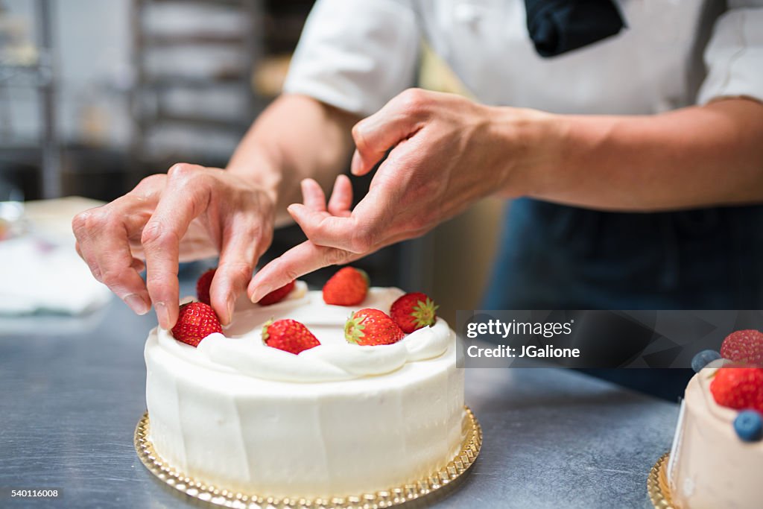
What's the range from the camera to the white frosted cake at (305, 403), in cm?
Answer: 56.2 cm
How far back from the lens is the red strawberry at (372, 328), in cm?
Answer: 60.8 cm
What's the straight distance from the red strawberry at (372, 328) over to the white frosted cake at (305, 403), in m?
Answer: 0.069 m
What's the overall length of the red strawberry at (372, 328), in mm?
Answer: 36 mm
